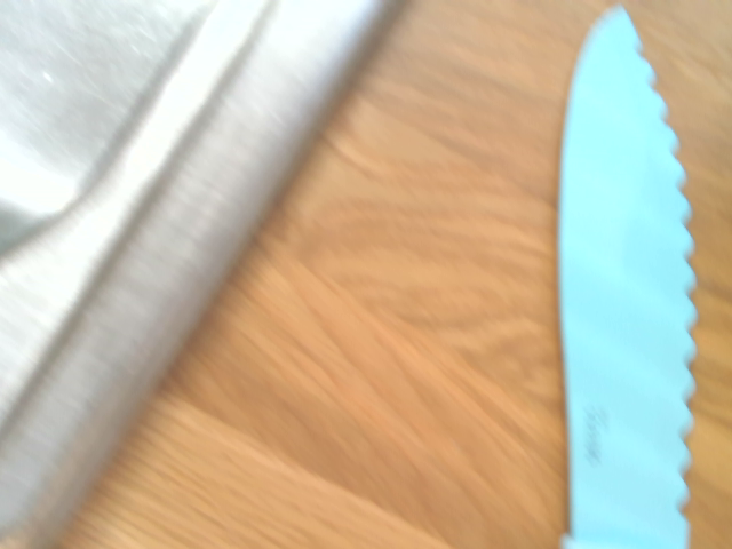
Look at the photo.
The distance between the camera and the surface at (272, 103) comes out to 0.179 metres.
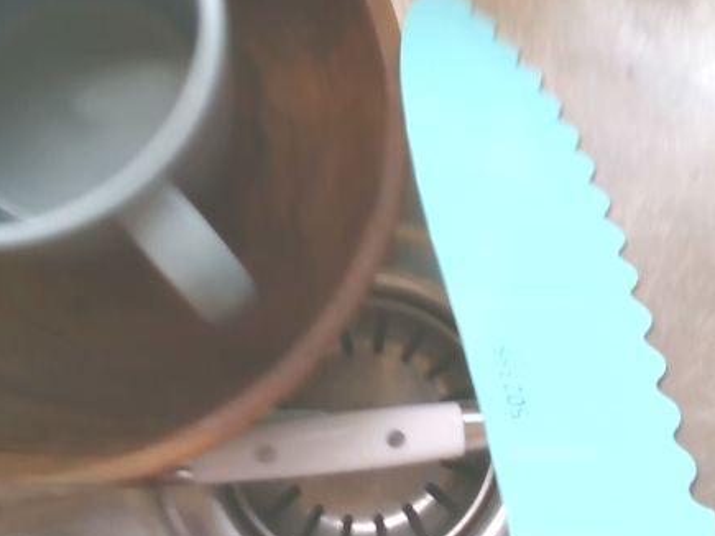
The distance between the camera and the surface at (293, 191) comes out to 0.275 metres.
